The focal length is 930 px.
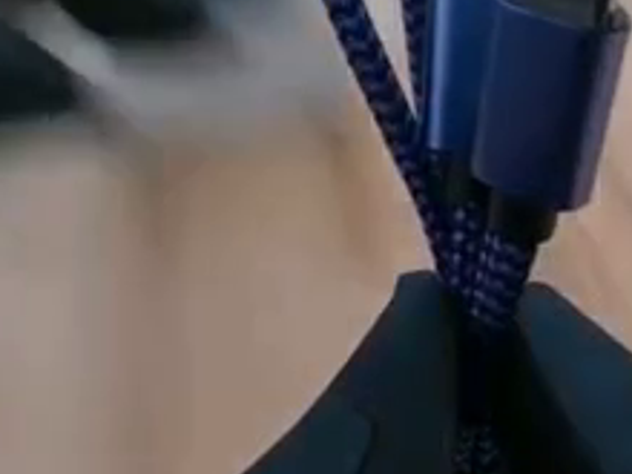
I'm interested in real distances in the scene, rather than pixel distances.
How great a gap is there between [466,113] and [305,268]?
0.242 meters

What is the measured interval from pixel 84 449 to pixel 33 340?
0.070 metres

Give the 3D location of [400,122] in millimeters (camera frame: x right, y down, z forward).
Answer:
(9, -12, 94)

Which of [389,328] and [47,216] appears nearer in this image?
[389,328]

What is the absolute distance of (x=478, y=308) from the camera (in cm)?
9.3

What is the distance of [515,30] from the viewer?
0.077 metres

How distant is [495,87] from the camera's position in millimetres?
80

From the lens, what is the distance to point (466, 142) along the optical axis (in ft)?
0.291

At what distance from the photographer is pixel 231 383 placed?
304mm

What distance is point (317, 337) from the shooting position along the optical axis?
0.302 metres

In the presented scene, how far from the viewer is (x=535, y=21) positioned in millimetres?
75

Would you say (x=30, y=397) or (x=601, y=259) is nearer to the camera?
(x=601, y=259)

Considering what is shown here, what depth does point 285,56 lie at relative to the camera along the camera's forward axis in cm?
40.0

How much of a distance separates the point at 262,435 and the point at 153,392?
51 mm

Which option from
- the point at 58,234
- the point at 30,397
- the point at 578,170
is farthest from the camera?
the point at 58,234

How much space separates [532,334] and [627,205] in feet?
0.699

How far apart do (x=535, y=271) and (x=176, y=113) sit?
0.710 feet

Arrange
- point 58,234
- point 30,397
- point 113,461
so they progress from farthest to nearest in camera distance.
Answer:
point 58,234, point 30,397, point 113,461

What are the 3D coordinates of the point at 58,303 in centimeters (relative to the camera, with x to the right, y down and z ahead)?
(-10.0, 2.5, 37.7)

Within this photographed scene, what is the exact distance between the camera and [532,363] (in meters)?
0.082

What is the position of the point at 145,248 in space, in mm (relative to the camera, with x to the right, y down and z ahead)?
(-67, 4, 378)

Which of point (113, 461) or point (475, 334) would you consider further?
point (113, 461)

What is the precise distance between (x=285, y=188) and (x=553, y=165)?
0.289 metres
